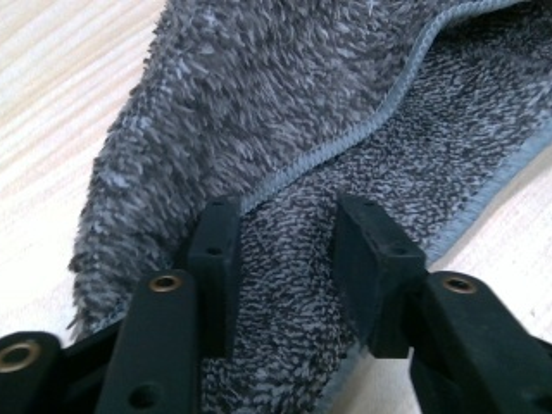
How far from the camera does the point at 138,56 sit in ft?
0.486

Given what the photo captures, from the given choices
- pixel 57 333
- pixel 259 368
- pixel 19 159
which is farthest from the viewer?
pixel 19 159

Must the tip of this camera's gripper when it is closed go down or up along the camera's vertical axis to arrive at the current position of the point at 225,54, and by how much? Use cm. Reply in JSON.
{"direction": "up", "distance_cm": 5.2}

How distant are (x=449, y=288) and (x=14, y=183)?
137mm

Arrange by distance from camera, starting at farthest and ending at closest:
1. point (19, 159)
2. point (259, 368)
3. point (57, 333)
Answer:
1. point (19, 159)
2. point (57, 333)
3. point (259, 368)

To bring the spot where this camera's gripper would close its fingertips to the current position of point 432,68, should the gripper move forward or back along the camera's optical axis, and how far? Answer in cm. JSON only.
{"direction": "forward", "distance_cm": 1.9}

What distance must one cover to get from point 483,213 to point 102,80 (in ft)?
0.465

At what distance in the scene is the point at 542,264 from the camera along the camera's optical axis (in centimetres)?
11.3

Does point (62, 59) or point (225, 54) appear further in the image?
point (62, 59)

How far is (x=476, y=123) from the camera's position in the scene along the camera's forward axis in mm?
114

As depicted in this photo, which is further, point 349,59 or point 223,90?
point 349,59

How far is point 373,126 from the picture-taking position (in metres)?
0.118

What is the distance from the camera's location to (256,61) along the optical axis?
116 millimetres

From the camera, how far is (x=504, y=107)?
0.115 meters

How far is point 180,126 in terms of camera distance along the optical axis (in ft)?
0.320

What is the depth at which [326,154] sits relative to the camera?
114 millimetres

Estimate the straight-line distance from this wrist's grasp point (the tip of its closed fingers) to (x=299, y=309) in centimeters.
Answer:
2.8

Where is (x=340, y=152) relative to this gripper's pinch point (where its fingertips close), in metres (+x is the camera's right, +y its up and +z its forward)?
(0.016, 0.024, 0.001)

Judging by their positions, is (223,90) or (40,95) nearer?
(223,90)

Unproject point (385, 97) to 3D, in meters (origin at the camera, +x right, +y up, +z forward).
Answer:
(0.035, 0.035, 0.122)

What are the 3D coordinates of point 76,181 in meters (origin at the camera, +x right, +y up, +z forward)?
(-0.069, 0.009, 0.126)

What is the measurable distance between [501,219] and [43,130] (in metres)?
0.159

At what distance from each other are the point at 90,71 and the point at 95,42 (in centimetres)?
1.6

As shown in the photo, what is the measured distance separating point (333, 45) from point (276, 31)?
0.023 m

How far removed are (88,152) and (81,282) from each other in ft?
0.204

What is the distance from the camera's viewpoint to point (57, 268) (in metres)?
0.114

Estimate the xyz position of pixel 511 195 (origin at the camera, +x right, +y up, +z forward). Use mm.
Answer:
(70, 3, 115)
